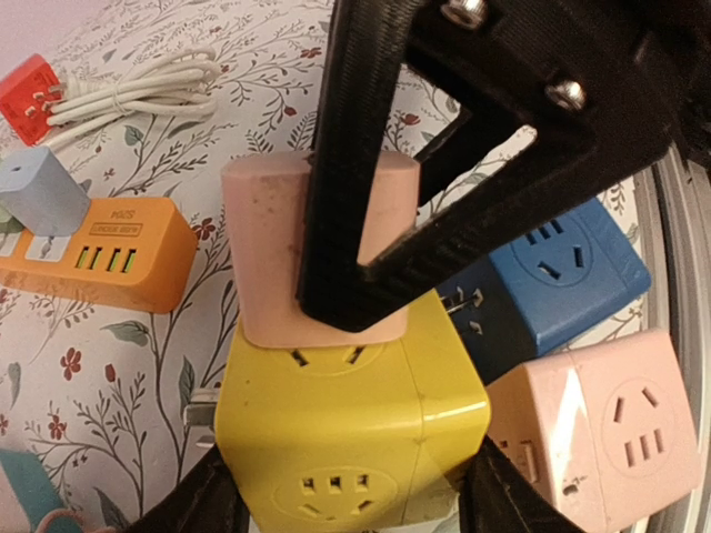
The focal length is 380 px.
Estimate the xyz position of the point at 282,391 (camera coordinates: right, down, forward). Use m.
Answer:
(-0.015, 0.027, 0.076)

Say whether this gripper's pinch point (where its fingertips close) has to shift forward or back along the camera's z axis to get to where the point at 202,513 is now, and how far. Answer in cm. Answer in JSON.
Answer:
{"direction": "back", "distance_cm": 3.3}

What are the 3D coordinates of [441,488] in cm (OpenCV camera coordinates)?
(2.3, 5.8, 8.3)

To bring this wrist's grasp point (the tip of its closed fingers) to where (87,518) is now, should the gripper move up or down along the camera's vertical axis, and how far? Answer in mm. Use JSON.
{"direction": "down", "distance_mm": 69}

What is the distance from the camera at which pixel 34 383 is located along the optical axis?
151 mm

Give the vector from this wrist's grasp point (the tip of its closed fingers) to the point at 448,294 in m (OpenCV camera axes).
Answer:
(0.036, -0.040, 0.045)

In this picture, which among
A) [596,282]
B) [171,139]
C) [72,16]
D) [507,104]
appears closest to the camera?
[507,104]

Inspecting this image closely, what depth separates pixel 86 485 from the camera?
5.02 inches

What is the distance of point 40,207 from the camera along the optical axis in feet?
0.449

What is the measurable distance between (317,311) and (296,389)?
0.017 metres

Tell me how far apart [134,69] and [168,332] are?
281 millimetres

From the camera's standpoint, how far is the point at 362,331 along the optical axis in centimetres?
8.5

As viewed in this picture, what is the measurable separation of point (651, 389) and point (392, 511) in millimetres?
86

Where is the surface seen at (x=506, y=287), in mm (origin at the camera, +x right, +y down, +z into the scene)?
(47, 8, 108)

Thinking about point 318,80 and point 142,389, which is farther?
point 318,80

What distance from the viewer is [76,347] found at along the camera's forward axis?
0.532 feet

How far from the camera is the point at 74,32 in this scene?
1.263 ft

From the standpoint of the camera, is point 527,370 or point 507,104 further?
point 527,370

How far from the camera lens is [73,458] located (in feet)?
0.439

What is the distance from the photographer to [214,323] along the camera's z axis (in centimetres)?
16.8

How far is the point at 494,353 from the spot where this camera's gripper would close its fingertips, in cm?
6.0

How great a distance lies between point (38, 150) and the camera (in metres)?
0.134

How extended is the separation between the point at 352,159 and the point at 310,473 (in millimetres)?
66

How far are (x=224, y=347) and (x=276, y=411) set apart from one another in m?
0.100

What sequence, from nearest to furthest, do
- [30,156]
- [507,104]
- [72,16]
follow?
[507,104] < [30,156] < [72,16]

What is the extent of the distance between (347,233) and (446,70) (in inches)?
2.23

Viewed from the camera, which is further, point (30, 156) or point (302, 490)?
point (30, 156)
